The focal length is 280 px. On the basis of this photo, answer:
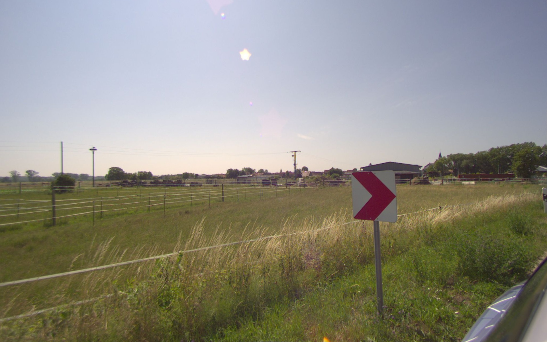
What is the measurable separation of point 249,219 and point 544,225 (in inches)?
516

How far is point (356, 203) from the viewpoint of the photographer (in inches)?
1014

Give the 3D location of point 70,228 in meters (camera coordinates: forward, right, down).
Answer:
(16.15, -11.38, 3.37)

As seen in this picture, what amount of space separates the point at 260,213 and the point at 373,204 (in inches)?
431

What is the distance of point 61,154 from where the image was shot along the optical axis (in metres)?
56.6

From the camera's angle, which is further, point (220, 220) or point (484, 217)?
point (220, 220)

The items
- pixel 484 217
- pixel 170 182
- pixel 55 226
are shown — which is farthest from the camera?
pixel 170 182

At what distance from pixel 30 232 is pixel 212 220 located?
9.90m

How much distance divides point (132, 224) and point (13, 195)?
1802 inches

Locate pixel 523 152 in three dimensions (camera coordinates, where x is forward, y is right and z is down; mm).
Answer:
(68642, 61461, -3667)

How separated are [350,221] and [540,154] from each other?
264 feet

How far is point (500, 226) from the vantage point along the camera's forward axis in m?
7.57

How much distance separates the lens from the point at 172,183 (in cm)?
7819

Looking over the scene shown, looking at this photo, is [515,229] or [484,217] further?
[484,217]

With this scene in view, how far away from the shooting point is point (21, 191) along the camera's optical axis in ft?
185

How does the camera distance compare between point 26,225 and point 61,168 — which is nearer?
point 26,225

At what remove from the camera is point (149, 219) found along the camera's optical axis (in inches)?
724

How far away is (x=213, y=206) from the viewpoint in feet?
89.9

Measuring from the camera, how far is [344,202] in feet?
88.4

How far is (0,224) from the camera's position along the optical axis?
636 inches

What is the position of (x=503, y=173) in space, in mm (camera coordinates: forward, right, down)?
(72931, 60159, 1549)

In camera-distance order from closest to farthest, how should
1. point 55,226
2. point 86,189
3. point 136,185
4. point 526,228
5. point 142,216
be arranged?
point 526,228 < point 55,226 < point 142,216 < point 86,189 < point 136,185

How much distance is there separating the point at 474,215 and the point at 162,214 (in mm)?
19133
